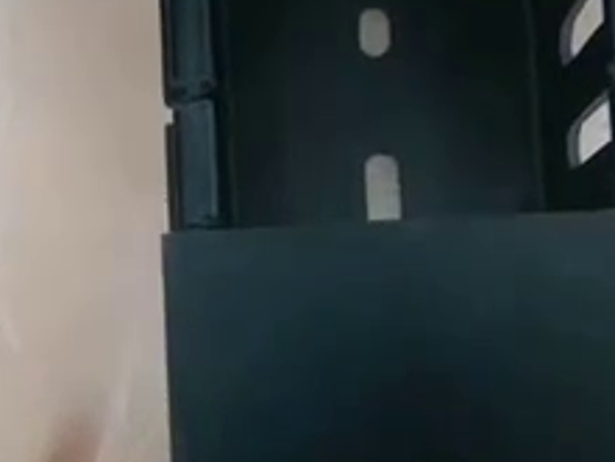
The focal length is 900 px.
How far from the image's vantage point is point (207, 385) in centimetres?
8.5

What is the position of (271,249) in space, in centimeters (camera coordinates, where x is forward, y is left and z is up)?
(8.6, 0.3, -0.2)

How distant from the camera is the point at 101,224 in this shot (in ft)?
0.451

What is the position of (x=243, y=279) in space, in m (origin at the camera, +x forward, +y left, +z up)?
(0.086, 0.006, -0.005)

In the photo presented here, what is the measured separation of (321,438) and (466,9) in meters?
0.061

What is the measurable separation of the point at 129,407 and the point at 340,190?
0.047m

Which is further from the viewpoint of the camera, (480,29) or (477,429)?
(480,29)

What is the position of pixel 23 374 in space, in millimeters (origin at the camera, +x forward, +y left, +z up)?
(134, 42, -21)

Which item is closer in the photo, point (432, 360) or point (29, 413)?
point (432, 360)

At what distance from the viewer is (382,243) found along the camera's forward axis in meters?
0.086

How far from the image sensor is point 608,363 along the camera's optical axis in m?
0.084

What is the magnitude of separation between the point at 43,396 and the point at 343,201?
5.6 centimetres

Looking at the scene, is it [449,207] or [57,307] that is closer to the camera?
[449,207]

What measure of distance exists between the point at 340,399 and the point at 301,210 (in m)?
0.034

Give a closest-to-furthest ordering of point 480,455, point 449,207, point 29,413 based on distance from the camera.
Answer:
point 480,455, point 449,207, point 29,413

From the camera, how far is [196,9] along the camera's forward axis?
0.316 feet

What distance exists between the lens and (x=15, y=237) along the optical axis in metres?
0.138

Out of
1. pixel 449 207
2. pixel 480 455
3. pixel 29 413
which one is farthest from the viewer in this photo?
pixel 29 413

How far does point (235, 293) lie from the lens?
0.086m

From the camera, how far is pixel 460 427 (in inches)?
3.27

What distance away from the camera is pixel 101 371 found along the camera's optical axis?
134 millimetres

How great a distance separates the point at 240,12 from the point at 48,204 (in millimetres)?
44

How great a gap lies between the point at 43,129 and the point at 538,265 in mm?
84
